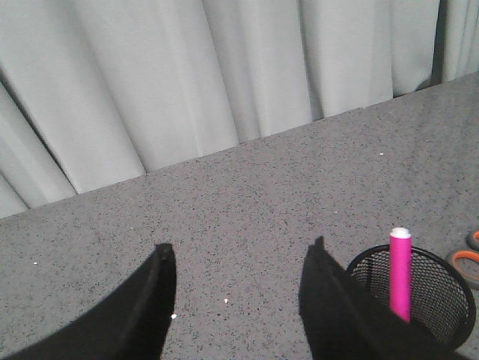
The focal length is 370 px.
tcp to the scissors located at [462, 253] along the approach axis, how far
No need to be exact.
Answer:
23 cm from the fingertips.
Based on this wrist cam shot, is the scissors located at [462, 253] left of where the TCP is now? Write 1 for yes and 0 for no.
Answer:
0
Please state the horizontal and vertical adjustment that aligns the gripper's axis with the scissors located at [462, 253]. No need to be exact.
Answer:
Move the gripper 23 cm right and 15 cm down.
